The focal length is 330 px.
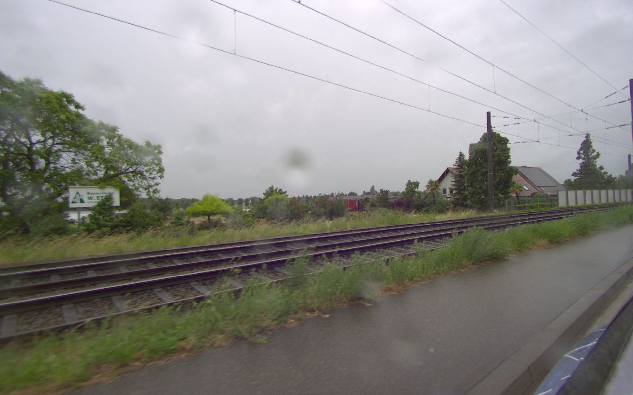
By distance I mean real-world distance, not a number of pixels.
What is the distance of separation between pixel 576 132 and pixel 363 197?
4602 cm

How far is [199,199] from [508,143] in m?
27.8

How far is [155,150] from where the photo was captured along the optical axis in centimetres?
2374

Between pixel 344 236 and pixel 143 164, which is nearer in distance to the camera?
pixel 344 236

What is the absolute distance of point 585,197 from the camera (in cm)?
3809

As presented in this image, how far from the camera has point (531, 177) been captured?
6373cm

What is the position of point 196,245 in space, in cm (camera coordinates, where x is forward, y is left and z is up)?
(1183, 418, -182)

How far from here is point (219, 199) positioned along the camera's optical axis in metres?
23.7

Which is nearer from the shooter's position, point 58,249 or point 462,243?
point 462,243

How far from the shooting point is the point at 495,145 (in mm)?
30797

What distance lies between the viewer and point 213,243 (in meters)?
12.1

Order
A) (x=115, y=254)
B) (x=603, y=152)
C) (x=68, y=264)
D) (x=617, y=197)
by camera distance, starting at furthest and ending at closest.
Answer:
(x=603, y=152), (x=617, y=197), (x=115, y=254), (x=68, y=264)

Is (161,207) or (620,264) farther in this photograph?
(161,207)

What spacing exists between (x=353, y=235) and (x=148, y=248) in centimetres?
780

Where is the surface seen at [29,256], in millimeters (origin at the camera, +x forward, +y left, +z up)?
(8738, 7541, -1611)

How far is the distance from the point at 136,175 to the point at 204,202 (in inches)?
238

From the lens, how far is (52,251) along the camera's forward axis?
9.22 m

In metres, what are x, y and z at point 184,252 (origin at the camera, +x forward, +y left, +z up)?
(9.52, 3.71, -1.64)

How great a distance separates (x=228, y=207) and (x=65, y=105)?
38.5 feet

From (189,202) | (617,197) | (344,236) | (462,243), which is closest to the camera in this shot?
(462,243)

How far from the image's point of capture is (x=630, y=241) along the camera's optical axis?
31.3 feet

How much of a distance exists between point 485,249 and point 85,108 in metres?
25.0

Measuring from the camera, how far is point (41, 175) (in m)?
22.9
